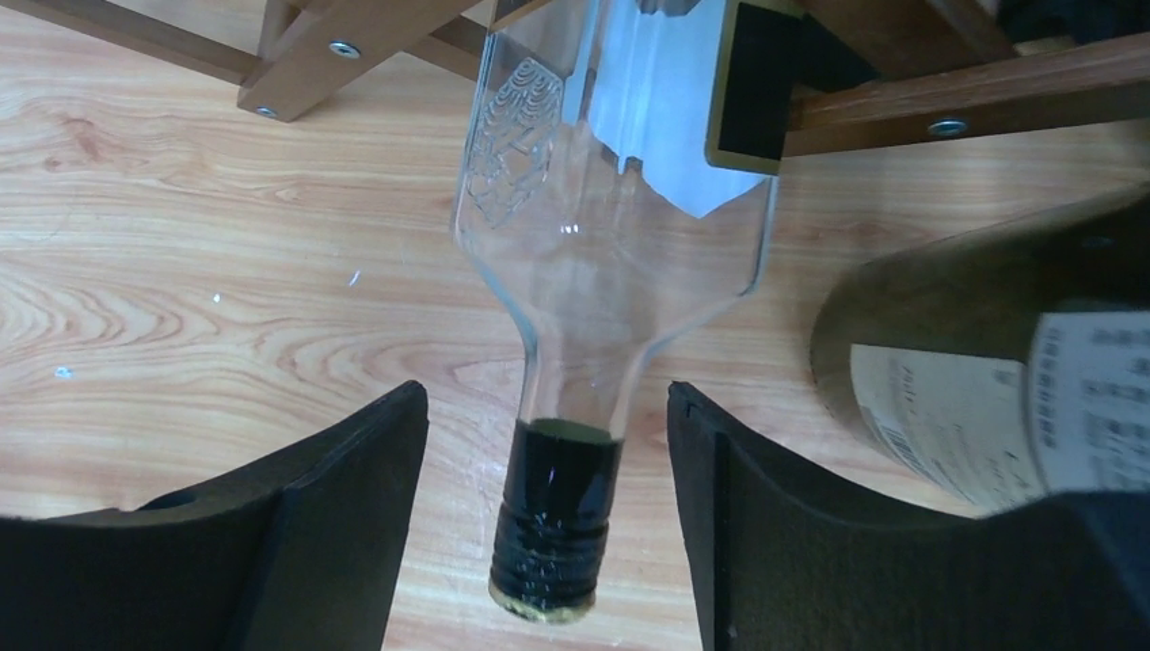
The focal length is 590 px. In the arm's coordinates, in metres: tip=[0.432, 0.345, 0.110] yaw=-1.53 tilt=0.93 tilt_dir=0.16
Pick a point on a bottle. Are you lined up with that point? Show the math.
Bottle: at (979, 342)
Spot straight below the gripper: (546, 398)
Offset right in the image ≈ 0.087 m
Offset up in the image ≈ 0.013 m
Image right, in the arm's axes = (cos(yaw), sin(yaw)) = (cos(-1.53), sin(-1.53)) = (0.041, -0.999)
Image up, in the arm's axes = (-sin(yaw), cos(yaw)) = (0.999, 0.041)
Move = offset right * image right + offset up * image up = 0.087 * (0.041, -0.999) + 0.013 * (0.999, 0.041) = (0.017, -0.086) m
New position = tip + move = (0.432, 0.345) + (0.017, -0.086) = (0.449, 0.259) m
Distance to move = sqrt(0.017^2 + (-0.086)^2) = 0.088 m
Lined up (within 0.02 m)? 0.088 >= 0.02, so no
